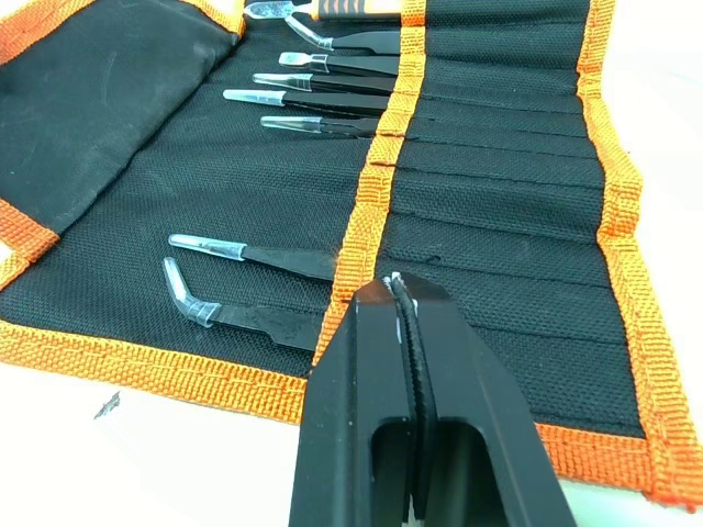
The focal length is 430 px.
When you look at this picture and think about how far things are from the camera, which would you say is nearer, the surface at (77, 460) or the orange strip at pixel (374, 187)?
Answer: the surface at (77, 460)
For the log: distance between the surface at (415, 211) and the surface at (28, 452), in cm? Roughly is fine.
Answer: 11 cm
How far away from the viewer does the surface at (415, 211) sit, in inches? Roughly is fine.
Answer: 5 in
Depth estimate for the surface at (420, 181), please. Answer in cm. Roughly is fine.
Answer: 12 cm
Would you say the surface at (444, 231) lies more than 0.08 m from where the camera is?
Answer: yes
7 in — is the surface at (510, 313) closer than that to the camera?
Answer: yes
